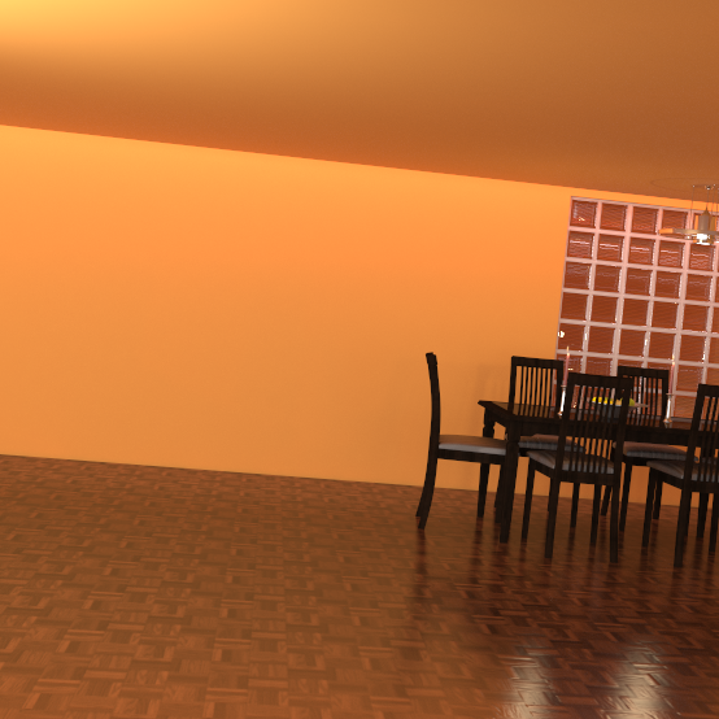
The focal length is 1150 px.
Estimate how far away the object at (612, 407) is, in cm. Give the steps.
Opposite edges: (578, 405), (652, 409)
True size ≈ 35.4 cm
Apparent size = √((652 - 578)² + (409 - 405)²) = 74 px
Depth = focal length · true size / apparent size = 1150 · 35.4 / 74 = 550.1 cm
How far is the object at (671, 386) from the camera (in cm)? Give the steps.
Opposite edges: (672, 354), (667, 419)
True size ≈ 31.3 cm
Apparent size = √((672 - 667)² + (419 - 354)²) = 65 px
Depth = focal length · true size / apparent size = 1150 · 31.3 / 65 = 553.8 cm
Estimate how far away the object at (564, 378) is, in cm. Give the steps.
Opposite edges: (567, 349), (563, 409)
True size ≈ 27.9 cm
Apparent size = √((567 - 563)² + (409 - 349)²) = 60 px
Depth = focal length · true size / apparent size = 1150 · 27.9 / 60 = 534.8 cm
